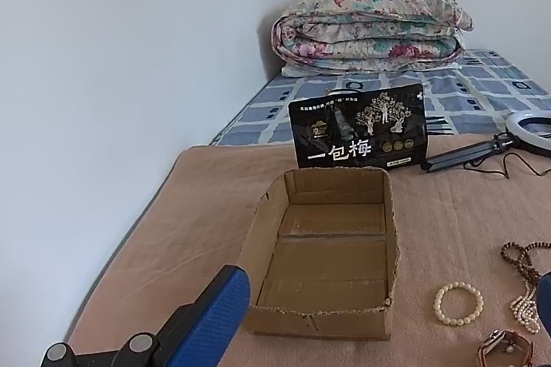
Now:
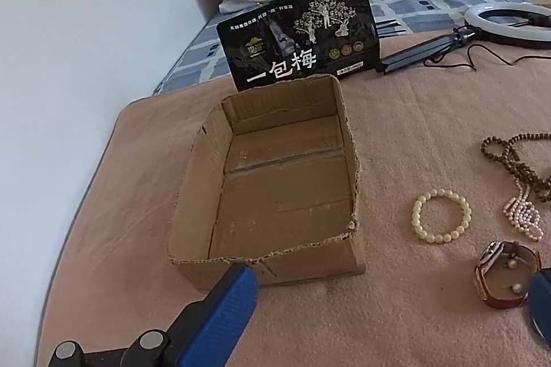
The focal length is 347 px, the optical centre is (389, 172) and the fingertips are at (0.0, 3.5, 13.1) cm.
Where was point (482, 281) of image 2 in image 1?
[482, 360]
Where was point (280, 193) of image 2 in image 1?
[326, 264]
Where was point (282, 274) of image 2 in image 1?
[322, 330]
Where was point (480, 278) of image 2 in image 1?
[481, 357]
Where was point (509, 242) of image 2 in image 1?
[510, 331]
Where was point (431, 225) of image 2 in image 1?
[449, 310]
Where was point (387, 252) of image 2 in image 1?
[409, 327]
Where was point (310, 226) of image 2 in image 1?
[348, 297]
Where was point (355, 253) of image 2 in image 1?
[385, 324]
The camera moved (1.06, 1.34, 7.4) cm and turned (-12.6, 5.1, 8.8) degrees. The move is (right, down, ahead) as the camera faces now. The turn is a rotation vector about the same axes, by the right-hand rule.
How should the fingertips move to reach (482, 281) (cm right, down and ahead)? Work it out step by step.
Same point in image 1: (482, 360)
Lens distortion: too large to triangulate
Depth ~ 26.2 cm
Right of the camera ~ 7.4 cm
Down from the camera ~ 8.8 cm
Offset = (right, down, depth) - fingertips = (7.4, 8.8, 26.2) - (0.0, 3.5, 13.1) = (7.4, 5.3, 13.1) cm
Between the fingers? no
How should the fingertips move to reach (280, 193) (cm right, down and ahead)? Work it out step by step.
Same point in image 1: (326, 264)
Lens distortion: too large to triangulate
Depth ~ 36.2 cm
Right of the camera ~ -11.8 cm
Down from the camera ~ 2.3 cm
Offset = (right, down, depth) - fingertips = (-11.8, 2.3, 36.2) - (0.0, 3.5, 13.1) = (-11.8, -1.2, 23.1) cm
Between the fingers? no
